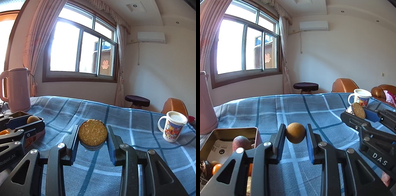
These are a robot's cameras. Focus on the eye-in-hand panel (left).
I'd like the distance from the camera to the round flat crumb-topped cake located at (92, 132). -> Depth: 9.8 cm.
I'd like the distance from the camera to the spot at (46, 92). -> Depth: 112.6 cm.
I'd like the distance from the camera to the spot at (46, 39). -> Depth: 84.1 cm.
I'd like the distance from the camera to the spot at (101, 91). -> Depth: 202.3 cm.
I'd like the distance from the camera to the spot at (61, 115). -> Depth: 37.2 cm.
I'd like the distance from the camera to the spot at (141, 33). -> Depth: 188.3 cm.
